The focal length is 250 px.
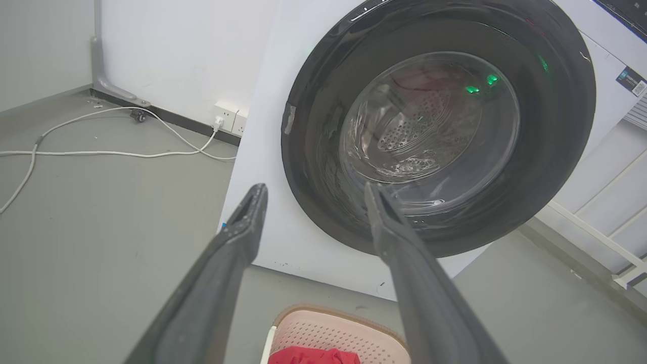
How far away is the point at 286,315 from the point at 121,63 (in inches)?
43.88

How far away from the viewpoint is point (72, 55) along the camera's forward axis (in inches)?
32.05

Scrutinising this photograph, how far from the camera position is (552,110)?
361 millimetres

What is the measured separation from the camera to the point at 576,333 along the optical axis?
90.8 cm

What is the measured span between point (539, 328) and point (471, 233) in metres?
0.771

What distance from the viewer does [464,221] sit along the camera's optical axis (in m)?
0.491

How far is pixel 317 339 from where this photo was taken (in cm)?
50.9

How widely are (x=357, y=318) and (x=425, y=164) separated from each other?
1.106ft

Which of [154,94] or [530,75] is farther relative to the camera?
[154,94]

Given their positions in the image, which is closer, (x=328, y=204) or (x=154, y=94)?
(x=328, y=204)

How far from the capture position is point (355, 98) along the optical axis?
40.1cm

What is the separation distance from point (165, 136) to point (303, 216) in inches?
30.91

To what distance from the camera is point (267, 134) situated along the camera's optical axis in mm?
438

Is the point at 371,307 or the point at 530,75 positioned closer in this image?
the point at 530,75

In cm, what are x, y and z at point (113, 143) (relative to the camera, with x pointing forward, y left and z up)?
(84.3, 72.9, 10.4)

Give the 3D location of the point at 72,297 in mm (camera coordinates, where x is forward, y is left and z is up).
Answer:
(461, 495, -246)

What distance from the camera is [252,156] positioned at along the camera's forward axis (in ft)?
1.518

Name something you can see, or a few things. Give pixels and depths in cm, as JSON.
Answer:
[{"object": "wall socket", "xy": [226, 116], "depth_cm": 104.7}]
